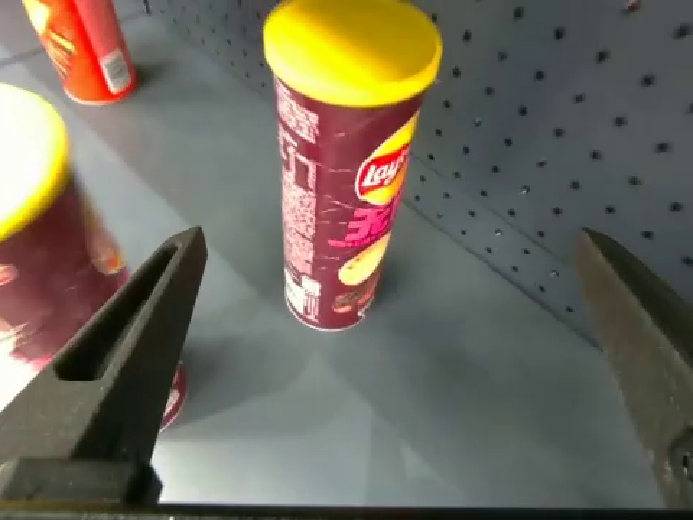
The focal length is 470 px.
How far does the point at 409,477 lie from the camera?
287 mm

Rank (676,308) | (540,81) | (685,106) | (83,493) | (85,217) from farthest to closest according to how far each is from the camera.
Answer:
(540,81), (685,106), (85,217), (676,308), (83,493)

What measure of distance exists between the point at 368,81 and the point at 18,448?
0.145 meters

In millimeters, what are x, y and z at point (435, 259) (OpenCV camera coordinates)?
(73, 0, 383)

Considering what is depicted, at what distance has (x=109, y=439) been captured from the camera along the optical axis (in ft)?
0.246

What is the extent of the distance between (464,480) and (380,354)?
9.4cm

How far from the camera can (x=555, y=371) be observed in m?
0.337

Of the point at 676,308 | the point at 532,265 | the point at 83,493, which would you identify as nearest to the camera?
the point at 83,493

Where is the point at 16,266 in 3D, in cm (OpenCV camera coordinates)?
(-9.0, 0.2, 13.1)

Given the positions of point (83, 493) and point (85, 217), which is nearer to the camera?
point (83, 493)

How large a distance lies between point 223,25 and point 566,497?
484 mm

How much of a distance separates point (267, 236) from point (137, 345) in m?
0.298

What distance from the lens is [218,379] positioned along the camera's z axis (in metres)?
0.311

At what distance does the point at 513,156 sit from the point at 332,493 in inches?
9.41

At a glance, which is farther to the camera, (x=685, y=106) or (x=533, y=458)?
(x=533, y=458)

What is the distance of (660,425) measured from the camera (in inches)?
3.35

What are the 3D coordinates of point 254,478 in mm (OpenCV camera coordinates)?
(-53, 129, 278)

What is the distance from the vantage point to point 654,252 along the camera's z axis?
0.282 m

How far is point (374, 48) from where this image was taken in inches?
7.03

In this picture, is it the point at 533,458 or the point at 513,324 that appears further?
the point at 513,324

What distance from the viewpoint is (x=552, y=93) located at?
27.0cm

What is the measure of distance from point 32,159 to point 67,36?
335mm

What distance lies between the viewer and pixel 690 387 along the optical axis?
7.7 cm
